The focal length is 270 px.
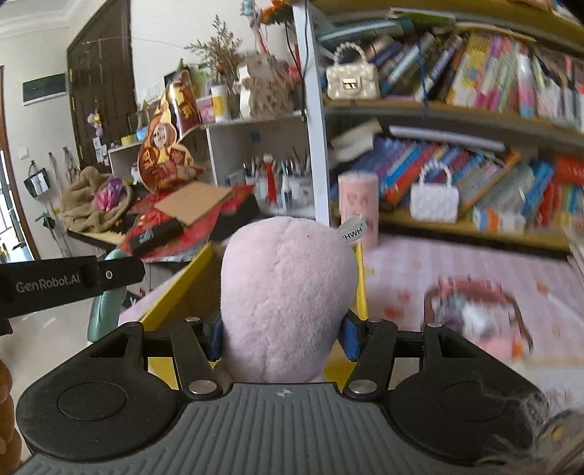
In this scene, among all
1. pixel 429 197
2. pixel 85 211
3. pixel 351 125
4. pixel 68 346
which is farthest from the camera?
pixel 68 346

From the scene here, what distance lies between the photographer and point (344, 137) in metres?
0.670

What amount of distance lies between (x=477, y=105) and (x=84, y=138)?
8.675 ft

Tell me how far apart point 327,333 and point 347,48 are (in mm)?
676

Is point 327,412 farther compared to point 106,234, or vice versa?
point 106,234

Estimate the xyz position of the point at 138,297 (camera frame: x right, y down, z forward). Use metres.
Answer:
(-0.697, 0.265, 1.170)

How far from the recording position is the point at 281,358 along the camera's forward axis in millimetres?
98

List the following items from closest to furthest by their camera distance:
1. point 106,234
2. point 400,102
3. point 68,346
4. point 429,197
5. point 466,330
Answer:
1. point 466,330
2. point 400,102
3. point 429,197
4. point 106,234
5. point 68,346

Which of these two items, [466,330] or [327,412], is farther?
[466,330]

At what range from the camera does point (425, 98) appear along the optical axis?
1.624 ft

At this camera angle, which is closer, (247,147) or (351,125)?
(351,125)

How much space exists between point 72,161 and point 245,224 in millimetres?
2254

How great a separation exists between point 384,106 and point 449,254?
382 mm

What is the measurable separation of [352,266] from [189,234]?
0.652m

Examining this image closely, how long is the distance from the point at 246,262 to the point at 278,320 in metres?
0.028

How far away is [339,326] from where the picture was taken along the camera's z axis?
11.3cm

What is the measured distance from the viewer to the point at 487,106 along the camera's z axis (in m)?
0.467

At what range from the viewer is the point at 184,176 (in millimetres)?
944

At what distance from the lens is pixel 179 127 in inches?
33.41

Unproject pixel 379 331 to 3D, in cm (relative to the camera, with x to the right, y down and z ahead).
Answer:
(3.3, 3.0, 8.5)

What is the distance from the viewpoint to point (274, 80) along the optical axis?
0.640 meters

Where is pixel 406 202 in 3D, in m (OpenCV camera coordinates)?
(0.332, -0.109, 0.674)

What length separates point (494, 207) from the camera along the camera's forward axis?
558 mm
